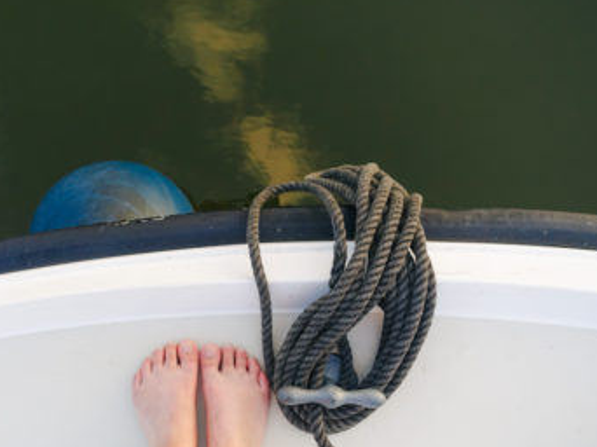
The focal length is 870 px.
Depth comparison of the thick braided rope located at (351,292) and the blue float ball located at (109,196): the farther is the blue float ball.
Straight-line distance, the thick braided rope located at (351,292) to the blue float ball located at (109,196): 0.671 meters.
